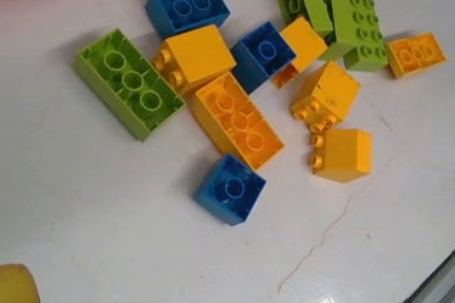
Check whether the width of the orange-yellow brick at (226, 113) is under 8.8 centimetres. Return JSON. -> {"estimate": true}
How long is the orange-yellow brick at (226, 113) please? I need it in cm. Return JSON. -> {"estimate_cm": 6.4}
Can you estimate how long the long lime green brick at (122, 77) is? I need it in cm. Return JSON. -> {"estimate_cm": 6.3}
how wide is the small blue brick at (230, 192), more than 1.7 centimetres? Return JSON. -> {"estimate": true}
